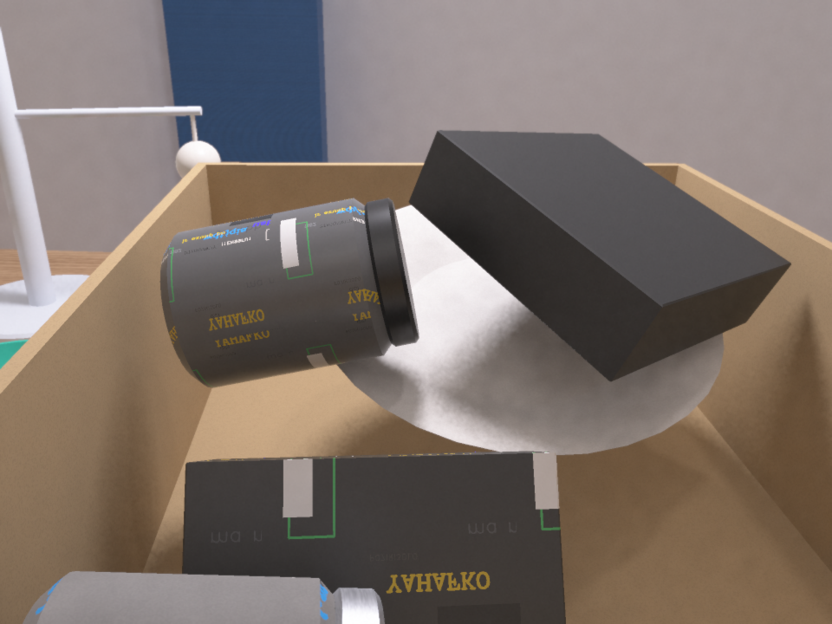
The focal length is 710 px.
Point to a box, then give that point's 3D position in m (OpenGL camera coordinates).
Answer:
(594, 243), at (0.084, 0.032, -0.336)

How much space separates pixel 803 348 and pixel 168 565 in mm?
389

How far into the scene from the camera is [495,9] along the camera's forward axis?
2339 mm

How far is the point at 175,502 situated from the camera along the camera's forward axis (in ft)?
1.466

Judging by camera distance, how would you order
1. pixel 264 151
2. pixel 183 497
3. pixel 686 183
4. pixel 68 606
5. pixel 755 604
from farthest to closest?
pixel 264 151 → pixel 686 183 → pixel 183 497 → pixel 755 604 → pixel 68 606

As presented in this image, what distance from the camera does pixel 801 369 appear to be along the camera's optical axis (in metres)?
0.427

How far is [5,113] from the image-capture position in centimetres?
61.7

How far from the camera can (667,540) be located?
16.66 inches

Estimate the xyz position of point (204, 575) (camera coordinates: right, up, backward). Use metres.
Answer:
(-0.068, -0.084, -0.228)

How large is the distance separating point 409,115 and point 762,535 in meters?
2.211

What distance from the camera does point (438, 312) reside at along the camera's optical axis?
0.466 m

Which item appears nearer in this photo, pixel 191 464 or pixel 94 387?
pixel 191 464

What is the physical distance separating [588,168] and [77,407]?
11.89 inches

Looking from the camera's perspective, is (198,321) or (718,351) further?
(718,351)

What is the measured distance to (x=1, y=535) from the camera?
0.242 metres

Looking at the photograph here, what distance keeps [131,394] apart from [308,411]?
18.5cm

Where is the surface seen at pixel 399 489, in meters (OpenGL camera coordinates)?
(-0.007, -0.074, -0.299)

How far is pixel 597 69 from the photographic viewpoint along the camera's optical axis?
242.6cm
